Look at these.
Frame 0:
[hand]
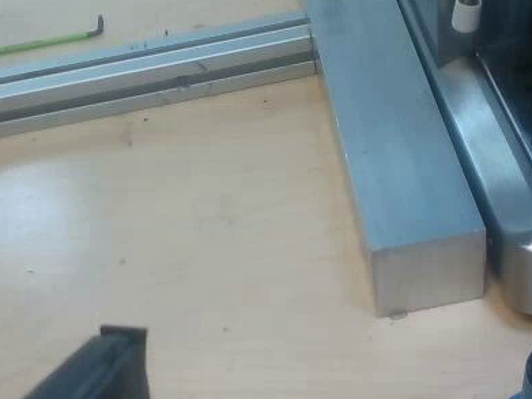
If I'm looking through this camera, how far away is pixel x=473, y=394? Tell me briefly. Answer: The camera sees pixel x=473, y=394 at a depth of 34.7 centimeters.
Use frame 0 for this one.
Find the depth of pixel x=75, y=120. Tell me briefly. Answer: Pixel x=75, y=120 appears at a camera distance of 50.2 centimeters.
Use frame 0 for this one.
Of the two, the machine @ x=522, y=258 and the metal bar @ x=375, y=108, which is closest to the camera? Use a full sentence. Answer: Between the machine @ x=522, y=258 and the metal bar @ x=375, y=108, the one more in the foreground is the machine.
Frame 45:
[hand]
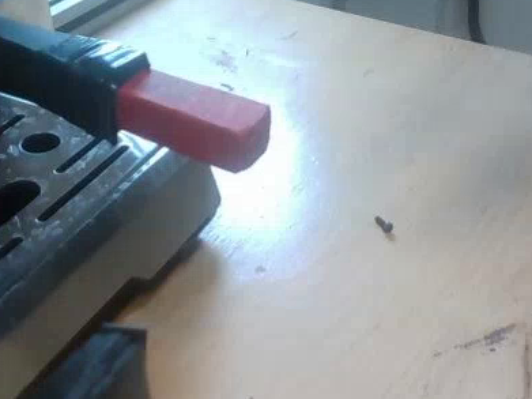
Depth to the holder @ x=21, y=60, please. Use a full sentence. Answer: Seen from the camera, the holder @ x=21, y=60 lies at a depth of 28.5 centimeters.
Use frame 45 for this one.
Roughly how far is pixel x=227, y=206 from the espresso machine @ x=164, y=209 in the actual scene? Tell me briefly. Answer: Pixel x=227, y=206 and the espresso machine @ x=164, y=209 are 7.4 centimeters apart.
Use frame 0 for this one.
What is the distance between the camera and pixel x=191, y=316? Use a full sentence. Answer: By my estimate, pixel x=191, y=316 is 39.7 centimeters from the camera.
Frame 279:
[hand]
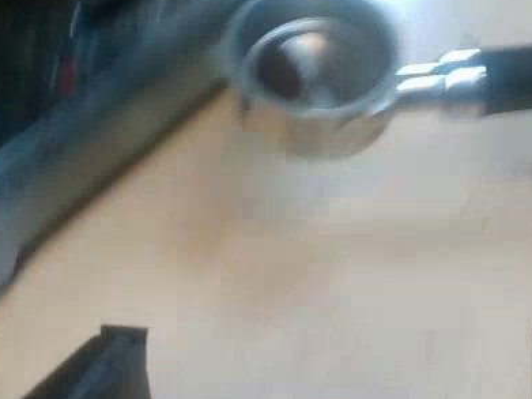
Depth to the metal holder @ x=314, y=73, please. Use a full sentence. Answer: The estimated depth of the metal holder @ x=314, y=73 from the camera is 32.8 centimeters.
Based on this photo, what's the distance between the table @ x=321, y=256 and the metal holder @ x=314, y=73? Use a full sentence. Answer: The real-world distance between the table @ x=321, y=256 and the metal holder @ x=314, y=73 is approximately 10.6 centimeters.
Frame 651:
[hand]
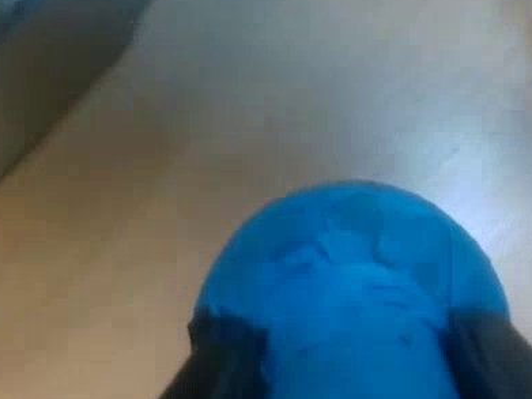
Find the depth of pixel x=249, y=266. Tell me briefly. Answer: Looking through the camera, pixel x=249, y=266 is about 12.1 centimeters away.
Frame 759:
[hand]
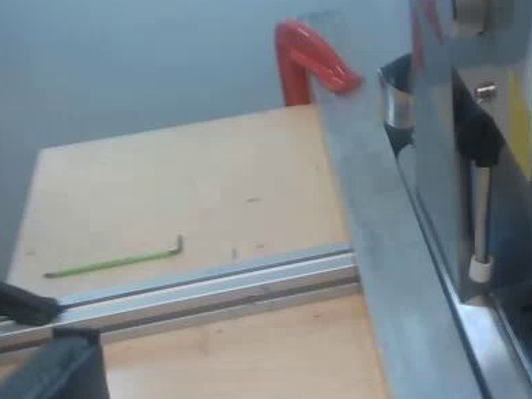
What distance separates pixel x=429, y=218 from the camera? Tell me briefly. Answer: Pixel x=429, y=218 is at a depth of 57.7 centimeters.
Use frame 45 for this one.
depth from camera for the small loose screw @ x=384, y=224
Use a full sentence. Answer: The range from the camera to the small loose screw @ x=384, y=224 is 46.0 centimeters.
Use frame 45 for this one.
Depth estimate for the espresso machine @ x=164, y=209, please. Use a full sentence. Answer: The espresso machine @ x=164, y=209 has a depth from the camera of 40.3 centimeters.
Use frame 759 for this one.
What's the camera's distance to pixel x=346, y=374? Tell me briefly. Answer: The camera's distance to pixel x=346, y=374 comes out to 55.1 centimeters.
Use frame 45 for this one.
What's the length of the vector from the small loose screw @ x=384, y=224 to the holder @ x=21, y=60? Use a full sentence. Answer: The real-world distance between the small loose screw @ x=384, y=224 and the holder @ x=21, y=60 is approximately 23.7 centimeters.
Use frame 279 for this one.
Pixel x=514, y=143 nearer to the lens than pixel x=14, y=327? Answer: No
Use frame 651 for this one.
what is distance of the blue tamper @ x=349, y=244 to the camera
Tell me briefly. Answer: The depth at the blue tamper @ x=349, y=244 is 11.8 centimeters.
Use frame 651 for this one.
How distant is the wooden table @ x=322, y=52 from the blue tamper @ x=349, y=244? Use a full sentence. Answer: Going straight from the blue tamper @ x=349, y=244 to the wooden table @ x=322, y=52 covers 12.4 centimeters.
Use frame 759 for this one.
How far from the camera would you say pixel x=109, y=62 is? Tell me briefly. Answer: Looking through the camera, pixel x=109, y=62 is about 97.7 centimeters away.
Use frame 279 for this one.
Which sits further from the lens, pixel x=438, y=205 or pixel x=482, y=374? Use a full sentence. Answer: Ranking pixel x=482, y=374 and pixel x=438, y=205 by depth, the farther comes out as pixel x=438, y=205.
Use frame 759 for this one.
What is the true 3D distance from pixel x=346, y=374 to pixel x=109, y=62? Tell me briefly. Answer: Straight-line distance, pixel x=346, y=374 to pixel x=109, y=62: 55.9 centimeters.
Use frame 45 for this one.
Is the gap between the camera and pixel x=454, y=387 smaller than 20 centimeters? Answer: No
